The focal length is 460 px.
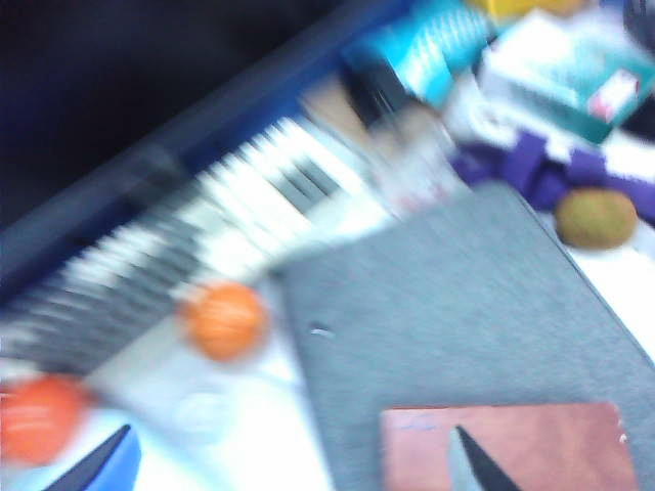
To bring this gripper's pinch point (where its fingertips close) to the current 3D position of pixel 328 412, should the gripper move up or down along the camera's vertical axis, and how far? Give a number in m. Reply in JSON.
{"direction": "down", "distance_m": 0.101}

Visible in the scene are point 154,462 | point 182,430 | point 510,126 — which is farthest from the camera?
point 510,126

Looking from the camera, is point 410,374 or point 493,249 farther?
point 493,249

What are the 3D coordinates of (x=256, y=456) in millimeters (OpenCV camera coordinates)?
(-69, 182, 405)

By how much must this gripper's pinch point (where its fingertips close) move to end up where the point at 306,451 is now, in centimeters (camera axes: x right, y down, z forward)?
(-1.6, 13.8, 30.5)

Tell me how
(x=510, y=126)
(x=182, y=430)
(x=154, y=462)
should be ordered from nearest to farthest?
1. (x=154, y=462)
2. (x=182, y=430)
3. (x=510, y=126)

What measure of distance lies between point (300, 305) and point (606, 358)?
26.2cm

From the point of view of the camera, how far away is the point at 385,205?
1.696 ft

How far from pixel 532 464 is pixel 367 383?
5.41 inches

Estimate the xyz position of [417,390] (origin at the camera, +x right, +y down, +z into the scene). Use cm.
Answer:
(6.7, 11.8, 38.4)

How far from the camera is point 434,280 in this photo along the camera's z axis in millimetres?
433

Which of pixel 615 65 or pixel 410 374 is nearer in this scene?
pixel 410 374

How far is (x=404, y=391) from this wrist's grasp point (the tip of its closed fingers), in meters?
0.309

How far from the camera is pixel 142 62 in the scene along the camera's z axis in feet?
1.172

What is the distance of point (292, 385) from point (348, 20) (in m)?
0.361

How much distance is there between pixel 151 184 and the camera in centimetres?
52.3

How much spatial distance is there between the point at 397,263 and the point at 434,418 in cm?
15.8

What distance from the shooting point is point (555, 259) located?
0.423 meters

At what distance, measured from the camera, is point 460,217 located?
1.535 ft

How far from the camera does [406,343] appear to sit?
406 mm

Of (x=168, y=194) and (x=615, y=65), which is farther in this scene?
(x=168, y=194)

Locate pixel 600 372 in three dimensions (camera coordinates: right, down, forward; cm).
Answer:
(20.5, 9.8, 36.3)

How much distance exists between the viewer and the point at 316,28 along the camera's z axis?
0.445 metres

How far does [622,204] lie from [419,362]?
0.781 ft

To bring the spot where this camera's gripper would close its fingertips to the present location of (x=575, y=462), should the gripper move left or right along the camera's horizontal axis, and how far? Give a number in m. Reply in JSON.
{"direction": "right", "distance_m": 0.165}

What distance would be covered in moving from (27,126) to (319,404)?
12.04 inches

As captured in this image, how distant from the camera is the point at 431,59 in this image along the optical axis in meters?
0.583
